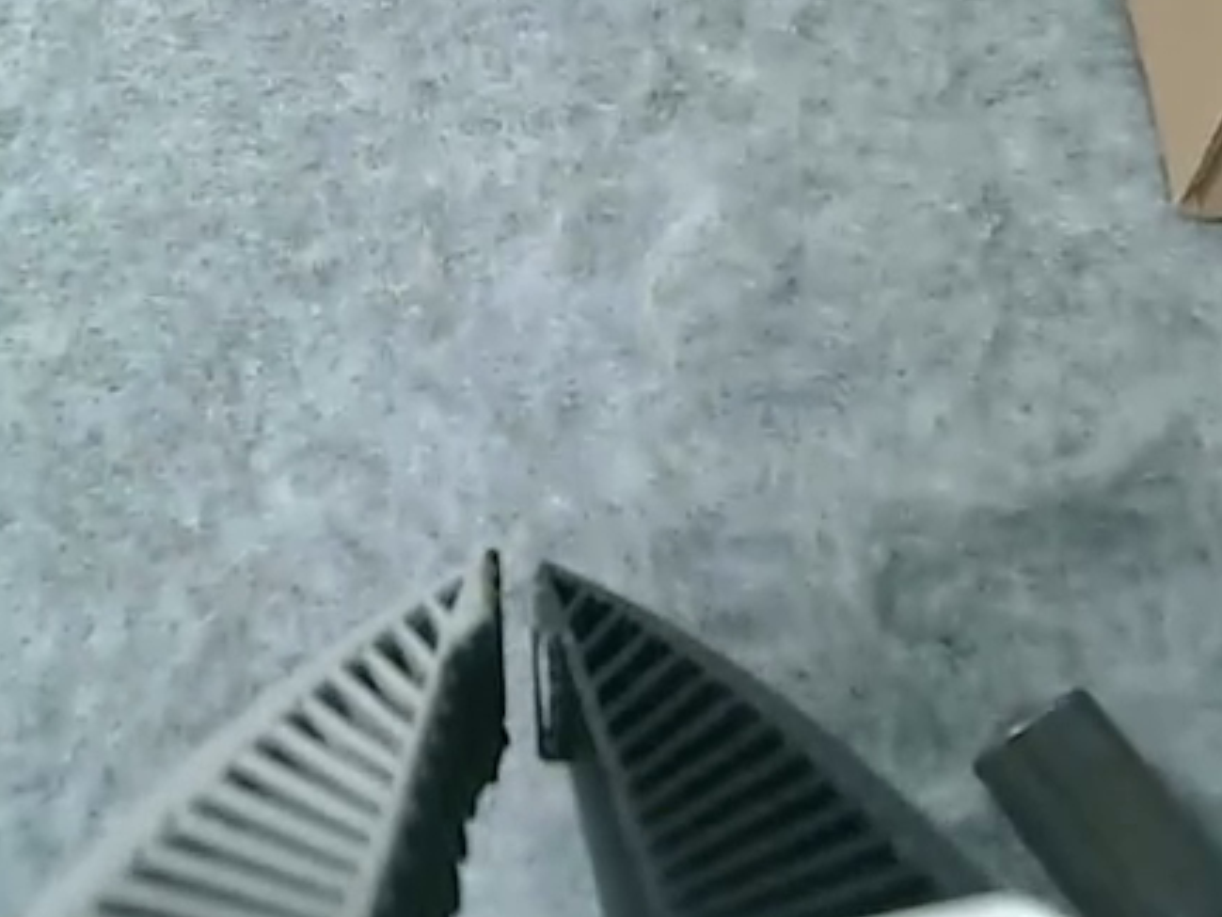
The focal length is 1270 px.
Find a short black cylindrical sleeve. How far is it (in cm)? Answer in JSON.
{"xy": [1124, 842], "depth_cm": 15.2}
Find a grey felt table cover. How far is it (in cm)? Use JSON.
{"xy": [303, 119], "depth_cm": 21.8}
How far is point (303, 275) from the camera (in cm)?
20.5
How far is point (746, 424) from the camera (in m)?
0.188
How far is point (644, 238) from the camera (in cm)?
20.3
